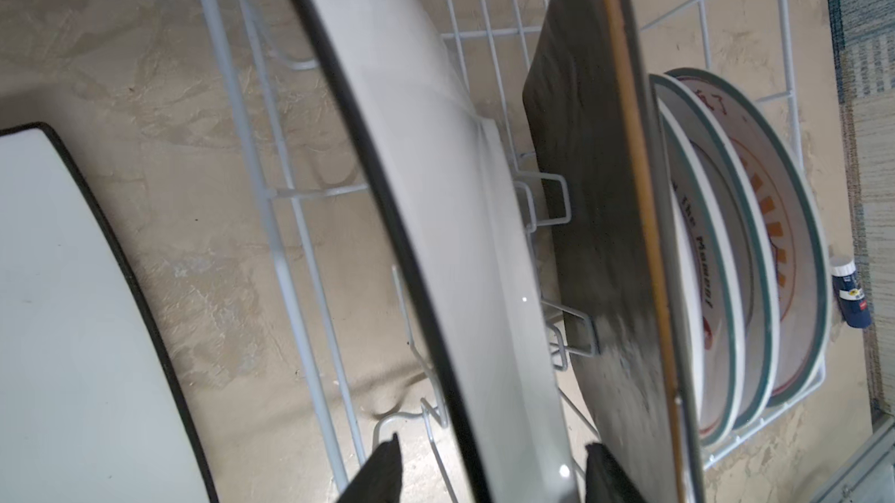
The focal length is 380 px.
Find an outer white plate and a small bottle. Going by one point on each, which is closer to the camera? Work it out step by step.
Outer white plate: pixel (707, 232), depth ≈ 14.0 cm
Small bottle: pixel (846, 281), depth ≈ 47.5 cm
Comparison: 14.0 < 47.5
Closer to the camera: outer white plate
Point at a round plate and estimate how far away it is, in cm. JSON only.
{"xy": [778, 182], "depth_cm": 16.0}
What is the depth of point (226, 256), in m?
0.228
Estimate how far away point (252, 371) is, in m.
0.236
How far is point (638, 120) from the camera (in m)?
0.081
